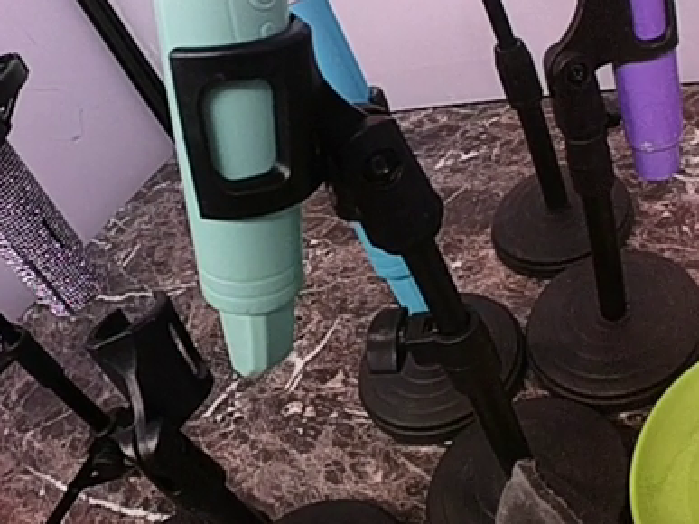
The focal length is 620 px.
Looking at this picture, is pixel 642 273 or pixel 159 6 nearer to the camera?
pixel 159 6

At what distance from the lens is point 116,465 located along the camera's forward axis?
0.391 m

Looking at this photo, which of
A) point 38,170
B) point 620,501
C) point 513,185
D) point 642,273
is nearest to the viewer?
point 620,501

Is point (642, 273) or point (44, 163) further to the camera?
point (44, 163)

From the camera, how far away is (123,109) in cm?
89.7

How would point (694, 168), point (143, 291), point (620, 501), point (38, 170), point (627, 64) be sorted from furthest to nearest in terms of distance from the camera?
point (38, 170) > point (143, 291) > point (694, 168) > point (620, 501) > point (627, 64)

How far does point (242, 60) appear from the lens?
133 millimetres

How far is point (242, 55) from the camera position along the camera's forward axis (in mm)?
132

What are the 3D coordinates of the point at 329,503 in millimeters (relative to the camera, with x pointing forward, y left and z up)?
(344, 8, -140)

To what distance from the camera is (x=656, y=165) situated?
27.7 centimetres

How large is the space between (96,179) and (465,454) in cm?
73.4

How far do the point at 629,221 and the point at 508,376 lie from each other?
14.6cm

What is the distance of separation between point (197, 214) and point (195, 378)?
0.106 meters

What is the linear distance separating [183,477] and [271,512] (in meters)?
0.169

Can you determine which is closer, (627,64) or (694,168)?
(627,64)

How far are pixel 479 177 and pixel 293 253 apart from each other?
0.388m

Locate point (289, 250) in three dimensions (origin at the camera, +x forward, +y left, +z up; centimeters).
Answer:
(17.2, 1.7, 0.3)

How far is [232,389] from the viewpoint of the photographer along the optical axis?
469 mm

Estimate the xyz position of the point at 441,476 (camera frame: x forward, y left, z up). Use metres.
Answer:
(0.326, -0.053, -0.117)

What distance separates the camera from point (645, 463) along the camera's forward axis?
277mm

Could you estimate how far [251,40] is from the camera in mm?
133

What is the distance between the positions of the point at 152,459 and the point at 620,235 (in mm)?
330

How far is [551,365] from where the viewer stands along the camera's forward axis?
0.346m
